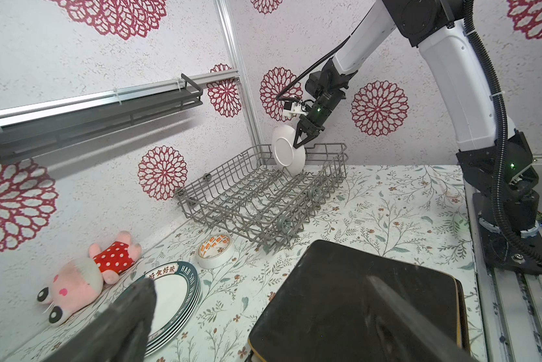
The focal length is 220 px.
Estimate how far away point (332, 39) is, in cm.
71.7
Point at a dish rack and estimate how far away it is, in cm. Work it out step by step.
Pixel: (246, 198)
Edges: (177, 199), (330, 196)
Apparent size = sqrt((330 - 177)^2 + (199 - 196)^2) = 153 px
Physical size: about 51.5 cm
Distance = focal length * physical size / apparent size = 220 * 51.5 / 153 = 74.1 cm
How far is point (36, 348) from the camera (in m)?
0.433
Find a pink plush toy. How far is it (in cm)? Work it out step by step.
Pixel: (75, 287)
Edges: (75, 259), (100, 291)
Apparent size = sqrt((100 - 75)^2 + (291 - 259)^2) = 41 px
Physical size: about 9.4 cm
Distance = focal length * physical size / apparent size = 220 * 9.4 / 41 = 50.4 cm
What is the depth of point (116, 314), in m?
0.071
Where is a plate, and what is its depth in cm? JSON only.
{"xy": [290, 157], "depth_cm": 74.7}
